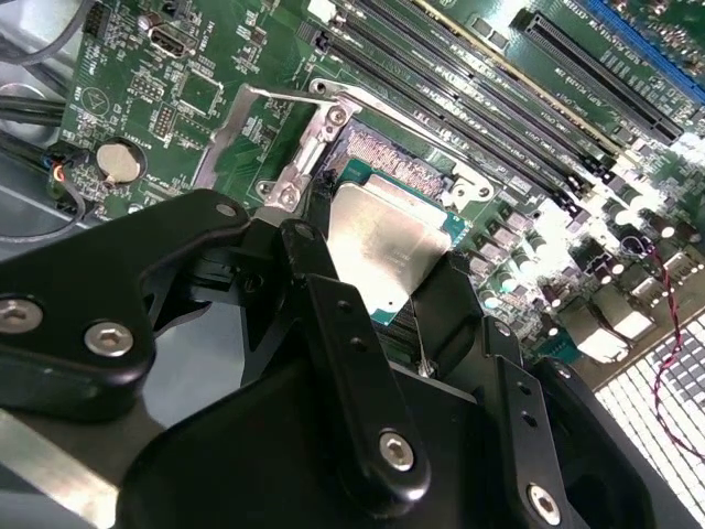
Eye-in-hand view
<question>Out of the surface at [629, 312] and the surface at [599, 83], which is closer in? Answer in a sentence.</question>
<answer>The surface at [599, 83] is the nearer one.</answer>
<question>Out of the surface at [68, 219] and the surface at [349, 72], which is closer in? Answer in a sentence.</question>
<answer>The surface at [349, 72] is the nearer one.</answer>
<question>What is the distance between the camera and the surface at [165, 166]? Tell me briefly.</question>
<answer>Looks like 8.4 inches.</answer>
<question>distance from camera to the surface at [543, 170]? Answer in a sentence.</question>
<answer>It's roughly 8.3 inches from the lens.</answer>
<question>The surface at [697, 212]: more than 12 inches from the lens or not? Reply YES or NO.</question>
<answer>NO</answer>
